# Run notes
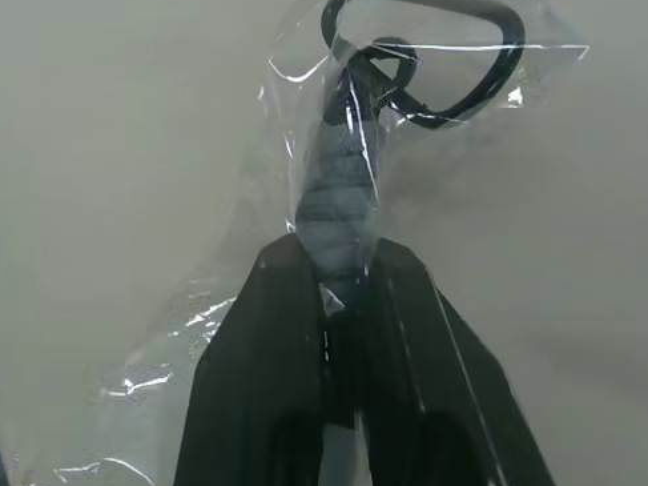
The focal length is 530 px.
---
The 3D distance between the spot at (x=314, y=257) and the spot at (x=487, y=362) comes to 2.9 cm.
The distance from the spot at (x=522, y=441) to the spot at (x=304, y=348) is 2.7 cm.
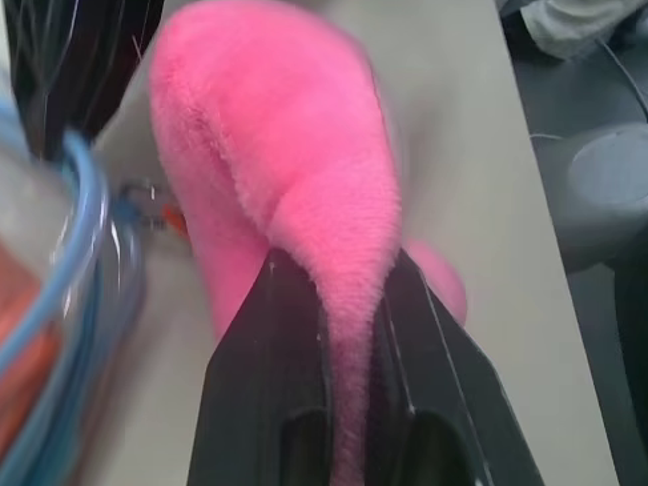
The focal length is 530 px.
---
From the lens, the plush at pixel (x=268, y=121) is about 8.5 cm away.
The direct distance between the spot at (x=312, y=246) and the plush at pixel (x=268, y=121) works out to 2.6 cm.
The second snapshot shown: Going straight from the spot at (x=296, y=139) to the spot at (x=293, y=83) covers 1.2 cm.
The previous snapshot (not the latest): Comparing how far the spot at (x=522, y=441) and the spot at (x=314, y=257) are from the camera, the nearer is the spot at (x=522, y=441).
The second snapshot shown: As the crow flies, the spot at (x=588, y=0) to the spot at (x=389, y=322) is 112.7 cm.
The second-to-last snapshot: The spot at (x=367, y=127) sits 8.9 cm from the camera.
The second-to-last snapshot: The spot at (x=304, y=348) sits 6.6 cm from the camera.
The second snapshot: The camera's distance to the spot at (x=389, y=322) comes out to 6.4 cm.
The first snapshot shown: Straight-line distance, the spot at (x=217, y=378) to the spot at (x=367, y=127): 4.8 cm.
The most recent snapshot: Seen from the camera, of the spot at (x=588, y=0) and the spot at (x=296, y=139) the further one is the spot at (x=588, y=0).
